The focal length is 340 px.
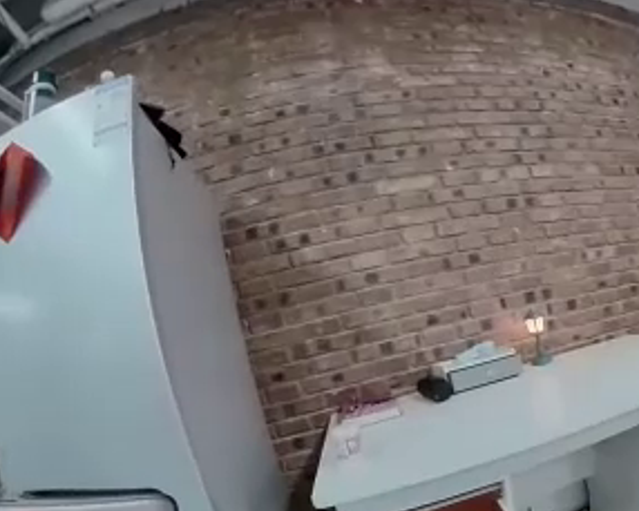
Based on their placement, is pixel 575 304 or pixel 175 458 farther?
pixel 575 304

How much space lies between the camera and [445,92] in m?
1.251

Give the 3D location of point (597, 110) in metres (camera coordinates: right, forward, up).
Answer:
(1.155, 1.238, 0.743)

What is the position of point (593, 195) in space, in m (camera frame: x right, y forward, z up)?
(1.057, 1.139, 0.319)

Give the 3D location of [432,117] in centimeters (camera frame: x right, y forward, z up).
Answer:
(38.4, 122.5, 52.0)

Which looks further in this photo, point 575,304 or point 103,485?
point 575,304

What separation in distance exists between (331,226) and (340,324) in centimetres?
31.9

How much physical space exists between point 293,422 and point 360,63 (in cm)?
130.2

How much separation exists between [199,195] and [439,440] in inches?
32.69

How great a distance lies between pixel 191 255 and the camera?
74.5 cm

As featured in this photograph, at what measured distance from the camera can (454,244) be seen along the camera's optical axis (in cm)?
110.7

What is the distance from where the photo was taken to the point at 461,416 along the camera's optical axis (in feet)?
2.103

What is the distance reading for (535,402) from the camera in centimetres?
58.5

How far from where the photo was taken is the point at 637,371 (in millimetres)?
553

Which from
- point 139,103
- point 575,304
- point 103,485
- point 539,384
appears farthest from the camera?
point 575,304

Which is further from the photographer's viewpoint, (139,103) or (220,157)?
(220,157)

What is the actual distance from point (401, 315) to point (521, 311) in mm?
437

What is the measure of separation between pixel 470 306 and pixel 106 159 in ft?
3.377

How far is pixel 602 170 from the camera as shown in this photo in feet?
3.824

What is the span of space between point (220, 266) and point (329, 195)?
42.4 centimetres

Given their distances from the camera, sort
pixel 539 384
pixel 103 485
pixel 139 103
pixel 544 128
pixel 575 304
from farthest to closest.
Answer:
pixel 544 128 > pixel 575 304 > pixel 539 384 > pixel 139 103 > pixel 103 485

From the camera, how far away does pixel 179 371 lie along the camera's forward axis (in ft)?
1.700

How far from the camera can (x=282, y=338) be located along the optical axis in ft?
3.491
